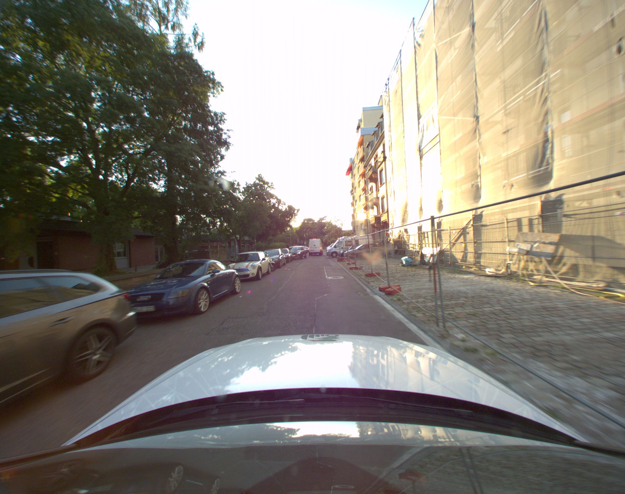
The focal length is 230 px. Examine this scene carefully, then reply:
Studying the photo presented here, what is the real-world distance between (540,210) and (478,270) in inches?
140

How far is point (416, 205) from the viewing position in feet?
65.8

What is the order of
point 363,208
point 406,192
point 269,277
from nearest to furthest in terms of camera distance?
point 269,277 < point 406,192 < point 363,208

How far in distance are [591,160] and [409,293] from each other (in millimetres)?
6998

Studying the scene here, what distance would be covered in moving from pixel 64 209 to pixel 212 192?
7.73m

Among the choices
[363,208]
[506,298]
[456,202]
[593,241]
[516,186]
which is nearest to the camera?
[506,298]

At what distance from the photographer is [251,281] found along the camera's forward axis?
11.2 metres

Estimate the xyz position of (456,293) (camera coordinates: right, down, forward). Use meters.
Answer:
(3.88, 1.32, 6.50)

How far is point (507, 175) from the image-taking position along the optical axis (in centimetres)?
858

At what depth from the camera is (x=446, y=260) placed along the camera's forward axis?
1242cm

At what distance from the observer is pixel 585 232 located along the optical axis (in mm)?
7517

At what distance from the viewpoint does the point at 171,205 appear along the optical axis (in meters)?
13.2

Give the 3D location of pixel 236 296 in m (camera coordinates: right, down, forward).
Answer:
(-2.73, 1.70, 7.98)

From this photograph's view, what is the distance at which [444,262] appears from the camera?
12.6 metres

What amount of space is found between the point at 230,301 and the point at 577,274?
9667 mm

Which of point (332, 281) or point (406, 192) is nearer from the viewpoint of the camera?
point (332, 281)

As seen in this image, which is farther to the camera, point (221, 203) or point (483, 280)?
point (221, 203)

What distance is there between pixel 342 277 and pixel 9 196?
1335 centimetres

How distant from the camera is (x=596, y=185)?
281 inches

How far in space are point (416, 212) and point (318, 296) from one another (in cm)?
1231

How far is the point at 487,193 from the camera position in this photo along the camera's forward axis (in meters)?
11.7

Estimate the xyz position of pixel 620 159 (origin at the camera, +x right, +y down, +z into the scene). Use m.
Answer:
(8.54, -2.38, 6.59)

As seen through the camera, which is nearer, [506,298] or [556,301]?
[556,301]
